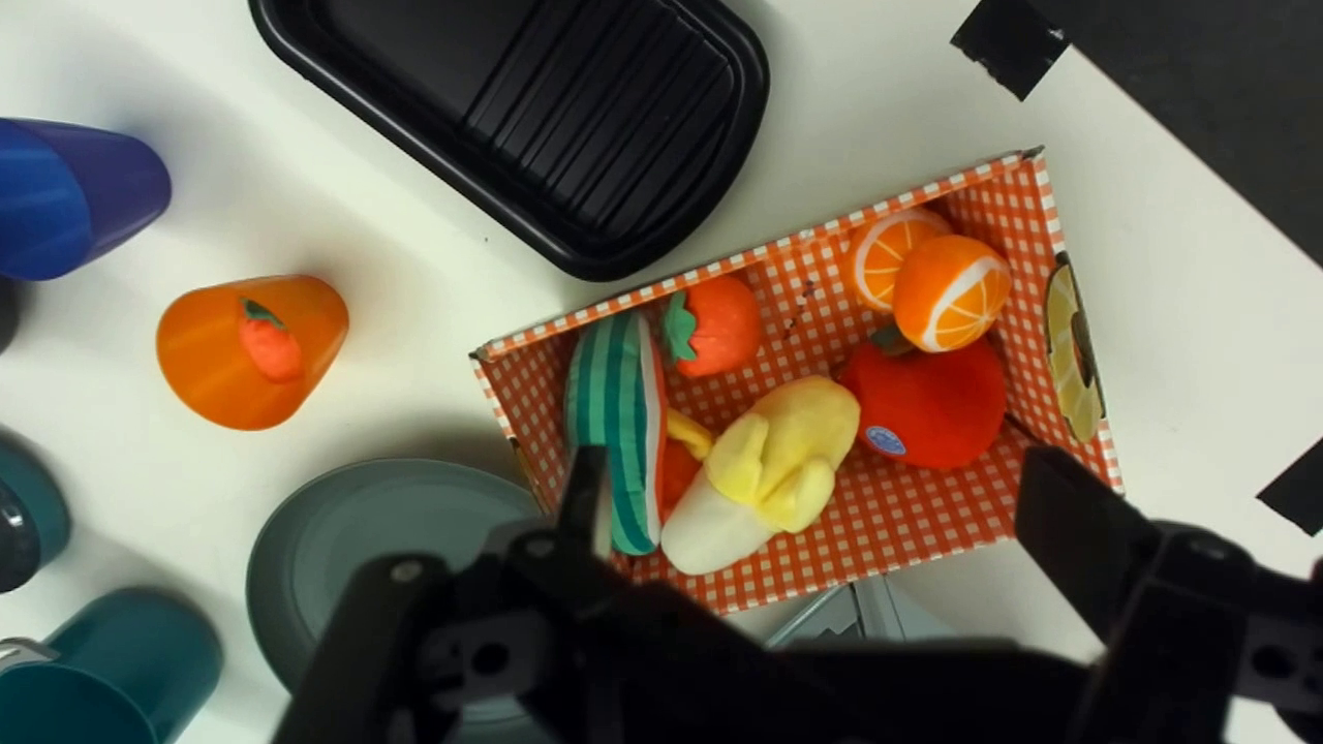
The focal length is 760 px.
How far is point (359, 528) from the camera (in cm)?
51.0
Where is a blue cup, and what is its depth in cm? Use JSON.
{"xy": [83, 195], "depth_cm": 36.4}
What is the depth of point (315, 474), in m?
0.50
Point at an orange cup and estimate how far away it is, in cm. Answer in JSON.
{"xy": [196, 340], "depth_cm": 41.1}
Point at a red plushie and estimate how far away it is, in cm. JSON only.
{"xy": [934, 409], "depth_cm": 36.7}
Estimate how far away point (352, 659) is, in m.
0.09
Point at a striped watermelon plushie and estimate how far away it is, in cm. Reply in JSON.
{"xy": [611, 403], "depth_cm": 37.9}
